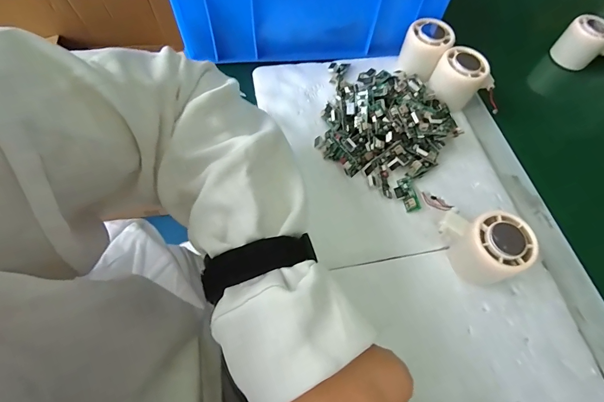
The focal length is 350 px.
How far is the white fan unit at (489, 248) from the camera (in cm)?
31.8
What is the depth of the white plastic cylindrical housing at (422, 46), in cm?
43.1
